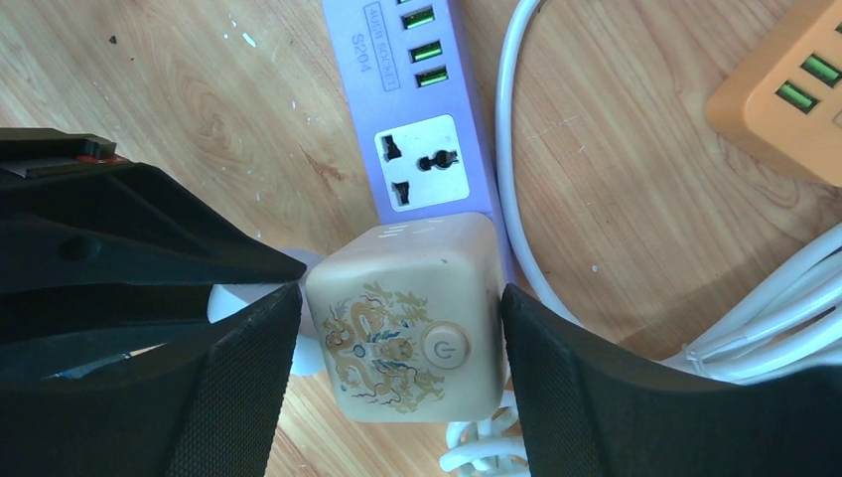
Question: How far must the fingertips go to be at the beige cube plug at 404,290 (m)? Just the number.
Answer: 0.026

